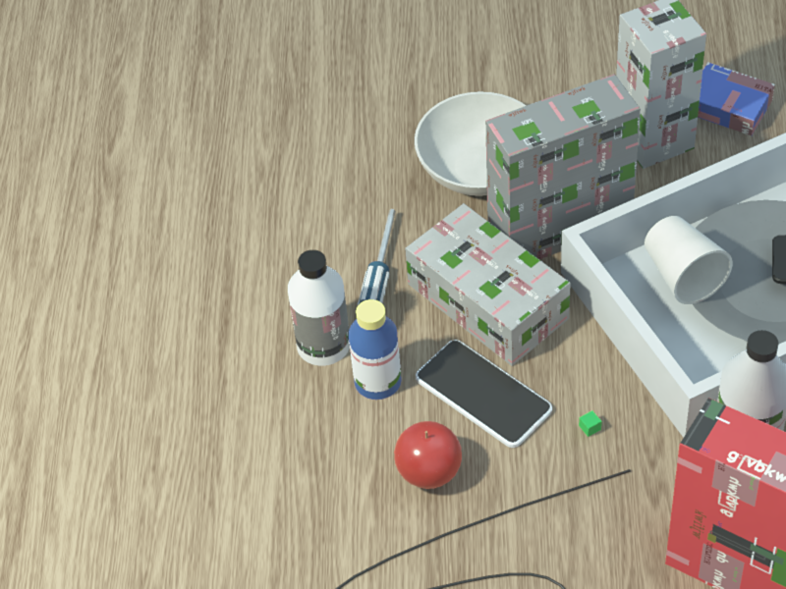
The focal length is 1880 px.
the box near (487,284) z distance from camera = 2.05 metres
real distance point (450,251) to the screwdriver near (377,269) = 0.09 metres
the screwdriver near (377,269) range from camera = 2.13 metres
the box near (487,284)–the cup near (687,259) distance = 0.22 metres
